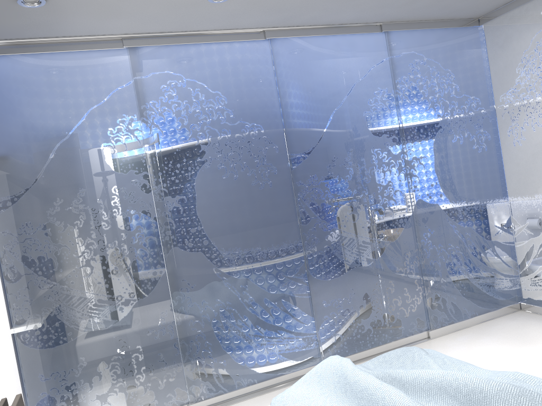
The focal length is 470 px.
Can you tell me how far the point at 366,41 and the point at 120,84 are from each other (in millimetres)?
2026

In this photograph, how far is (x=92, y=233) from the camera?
323 cm

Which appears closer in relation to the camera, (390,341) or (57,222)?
(57,222)

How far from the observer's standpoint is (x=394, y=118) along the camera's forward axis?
4.02 m

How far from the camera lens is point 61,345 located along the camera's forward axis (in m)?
3.15

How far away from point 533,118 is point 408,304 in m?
1.90

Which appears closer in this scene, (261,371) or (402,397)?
(402,397)

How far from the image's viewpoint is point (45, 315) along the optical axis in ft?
10.2

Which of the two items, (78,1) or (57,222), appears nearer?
(78,1)

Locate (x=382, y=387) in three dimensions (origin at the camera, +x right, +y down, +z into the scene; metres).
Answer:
(0.50, 0.83, 2.10)

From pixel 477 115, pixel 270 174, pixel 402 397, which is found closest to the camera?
pixel 402 397

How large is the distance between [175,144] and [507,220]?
3.12m

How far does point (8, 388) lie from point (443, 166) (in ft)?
12.3

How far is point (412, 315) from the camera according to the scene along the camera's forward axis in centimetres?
404

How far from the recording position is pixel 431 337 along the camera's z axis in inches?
160

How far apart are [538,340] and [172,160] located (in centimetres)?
316

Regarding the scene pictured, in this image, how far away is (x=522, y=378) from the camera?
2145mm

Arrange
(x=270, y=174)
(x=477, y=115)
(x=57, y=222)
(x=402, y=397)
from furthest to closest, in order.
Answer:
(x=477, y=115)
(x=270, y=174)
(x=57, y=222)
(x=402, y=397)

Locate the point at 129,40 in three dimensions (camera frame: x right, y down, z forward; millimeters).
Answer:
(-998, -1147, 3308)

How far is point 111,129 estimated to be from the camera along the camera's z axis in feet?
10.8

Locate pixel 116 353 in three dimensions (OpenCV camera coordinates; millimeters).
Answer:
(-1078, 1053, 3269)

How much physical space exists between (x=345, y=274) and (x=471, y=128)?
5.90 ft

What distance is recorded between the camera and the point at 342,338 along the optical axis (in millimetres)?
3814
